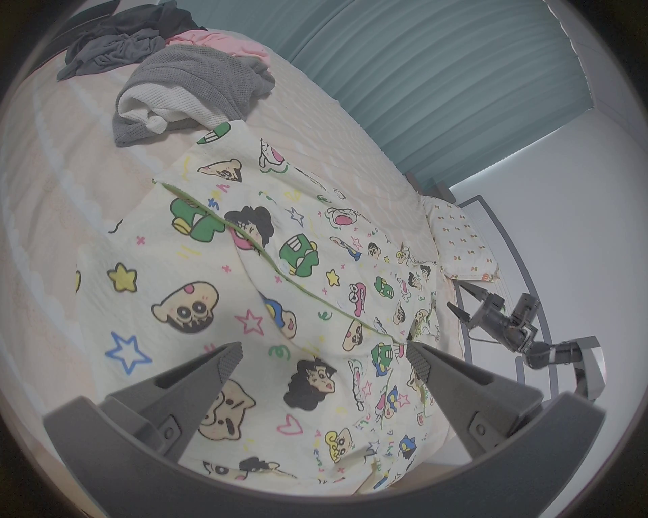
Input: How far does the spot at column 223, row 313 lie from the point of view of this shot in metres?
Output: Approx. 0.128 m.
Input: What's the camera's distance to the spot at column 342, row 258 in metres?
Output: Approx. 0.237 m.
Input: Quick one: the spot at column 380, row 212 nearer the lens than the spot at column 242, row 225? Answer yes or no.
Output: No.
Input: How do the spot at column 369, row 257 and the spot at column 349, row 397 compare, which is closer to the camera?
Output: The spot at column 349, row 397.
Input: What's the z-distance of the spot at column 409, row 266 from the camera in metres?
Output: Approx. 0.418 m.
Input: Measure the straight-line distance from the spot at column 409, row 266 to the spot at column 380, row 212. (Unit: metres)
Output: Approx. 0.158 m.
